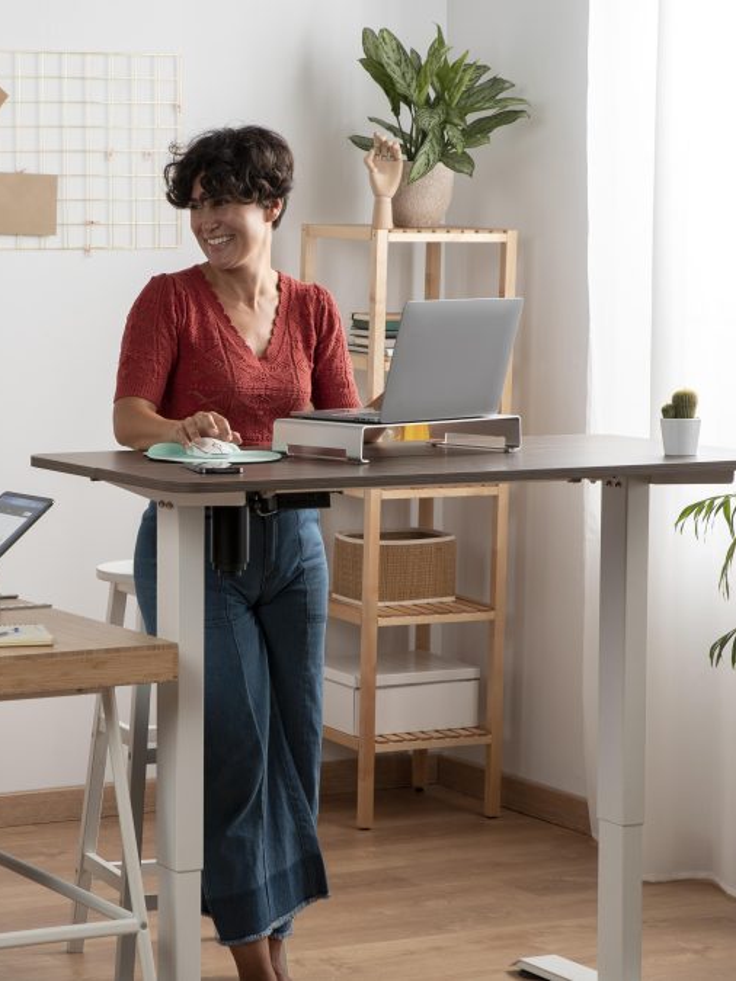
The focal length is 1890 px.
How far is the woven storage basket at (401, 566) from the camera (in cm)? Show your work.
Edge pixels: (331, 566), (457, 566)
Actual span ≈ 31.9 cm
Apparent span = 457 − 331 = 126 px
Depth = focal length × actual span / apparent span = 1890 × 31.9 / 126 = 478.5 cm
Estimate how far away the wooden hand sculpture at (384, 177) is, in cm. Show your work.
Edge pixels: (384, 136), (384, 229)
Actual span ≈ 22.6 cm
Apparent span = 229 − 136 = 93 px
Depth = focal length × actual span / apparent span = 1890 × 22.6 / 93 = 459.3 cm
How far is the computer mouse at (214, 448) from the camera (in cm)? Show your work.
Edge pixels: (186, 446), (240, 447)
Actual span ≈ 8.2 cm
Apparent span = √((240 − 186)² + (447 − 446)²) = 54 px
Depth = focal length × actual span / apparent span = 1890 × 8.2 / 54 = 287.0 cm
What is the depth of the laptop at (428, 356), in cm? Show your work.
Edge pixels: (293, 416), (500, 408)
Actual span ≈ 33.0 cm
Apparent span = √((500 − 293)² + (416 − 408)²) = 207 px
Depth = focal length × actual span / apparent span = 1890 × 33.0 / 207 = 301.3 cm
